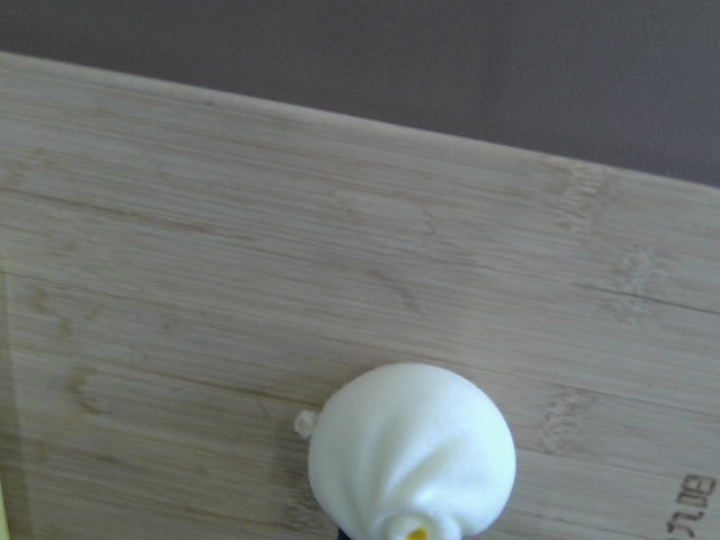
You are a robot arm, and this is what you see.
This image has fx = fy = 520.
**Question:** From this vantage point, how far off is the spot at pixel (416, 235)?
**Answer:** 6.0 in

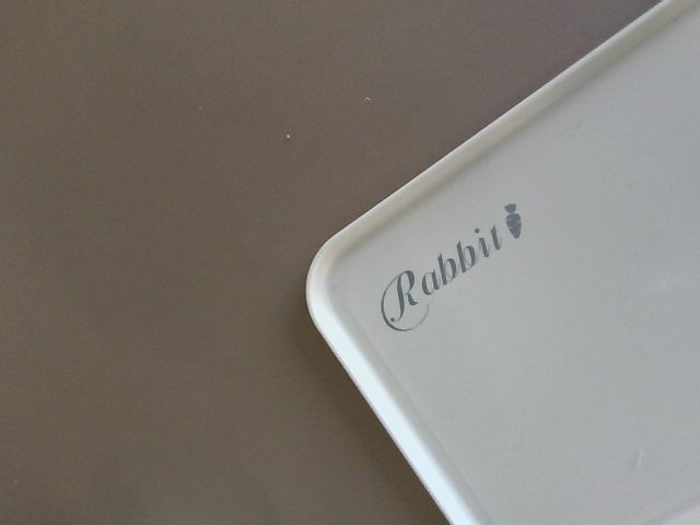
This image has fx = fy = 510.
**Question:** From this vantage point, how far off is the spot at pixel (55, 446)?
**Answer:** 12.1 in

